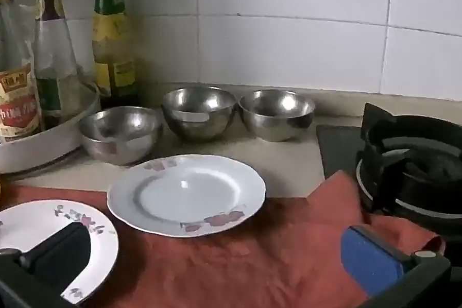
Input: As seen in the frame, should the flower-patterned white plate at pixel (182, 195) be carried up or down to reach the red cloth at pixel (273, 274)?
[A] up
[B] down
Output: B
Input: Regarding the picture, is the small steel bowl at pixel (293, 114) down or up from the red cloth at pixel (273, 274)?
[A] down
[B] up
Output: B
Input: What 3D move in camera directions (left/right, up/down, forward/back) takes the flower-patterned white plate at pixel (182, 195) to the position of the yellow label at pixel (113, 26)?
[A] 123 millimetres left, 243 millimetres up, 150 millimetres forward
[B] 123 millimetres right, 243 millimetres down, 150 millimetres forward
[C] 123 millimetres right, 243 millimetres up, 150 millimetres forward
[D] 123 millimetres left, 243 millimetres down, 150 millimetres forward
Output: A
Input: Which way, left or right, should the small steel bowl at pixel (293, 114) be dragged across the image to reach the yellow label at pixel (113, 26)?
[A] left
[B] right
Output: A
Input: Against the small steel bowl at pixel (293, 114), is the red cloth at pixel (273, 274) nearer to or farther from the camera? Select closer or farther.
[A] closer
[B] farther
Output: A
Input: For a robot that picked up the flower-patterned white plate at pixel (182, 195), which way would it carry it to reach the red cloth at pixel (273, 274), left or right in the frame?
[A] right
[B] left
Output: A
Input: Would the gripper, opening to 180 millimetres, be wide enough for the small steel bowl at pixel (293, 114)?
[A] No
[B] Yes
Output: B
